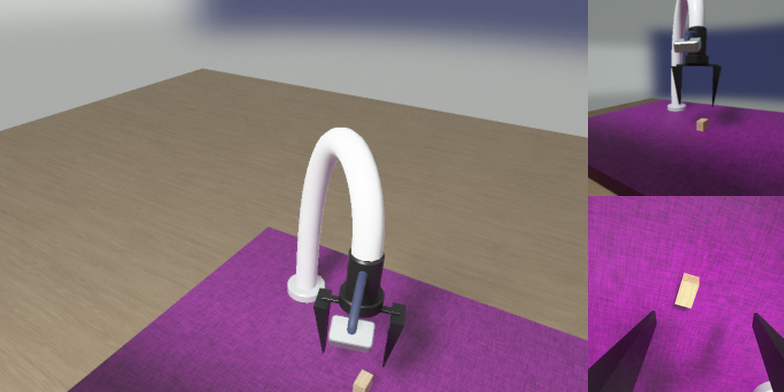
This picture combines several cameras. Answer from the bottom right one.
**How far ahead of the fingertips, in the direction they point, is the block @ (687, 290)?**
1.8 in

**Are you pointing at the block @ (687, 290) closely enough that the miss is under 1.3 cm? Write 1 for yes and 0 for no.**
0

